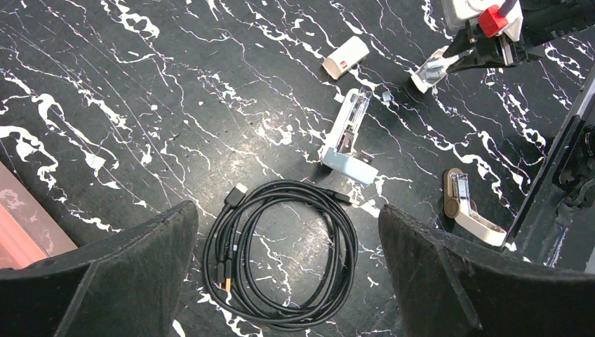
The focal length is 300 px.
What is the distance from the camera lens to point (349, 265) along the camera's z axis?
0.34 m

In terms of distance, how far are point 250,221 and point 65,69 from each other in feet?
0.81

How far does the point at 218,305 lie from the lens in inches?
12.13

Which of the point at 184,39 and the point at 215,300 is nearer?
the point at 215,300

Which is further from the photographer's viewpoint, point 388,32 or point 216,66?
point 388,32

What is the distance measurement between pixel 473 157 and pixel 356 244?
0.21 m

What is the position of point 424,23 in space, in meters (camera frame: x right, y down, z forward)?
(0.192, -0.213, 0.434)

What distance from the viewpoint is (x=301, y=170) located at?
35.3cm

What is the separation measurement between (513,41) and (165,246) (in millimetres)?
332

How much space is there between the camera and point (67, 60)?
12.27 inches

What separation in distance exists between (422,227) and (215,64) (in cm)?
31.3

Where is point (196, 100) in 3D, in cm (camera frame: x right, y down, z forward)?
(-10.6, -7.9, 33.7)

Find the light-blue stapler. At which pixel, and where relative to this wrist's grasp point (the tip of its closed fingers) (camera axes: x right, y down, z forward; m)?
(349, 137), offset (0.067, -0.056, 0.193)

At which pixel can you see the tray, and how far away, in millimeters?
(429, 74), 398 millimeters

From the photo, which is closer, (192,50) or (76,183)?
(76,183)

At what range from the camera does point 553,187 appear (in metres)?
0.44

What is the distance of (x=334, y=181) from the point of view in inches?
14.20

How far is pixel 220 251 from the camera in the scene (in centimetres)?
31.0

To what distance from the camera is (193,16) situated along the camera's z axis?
35.2cm
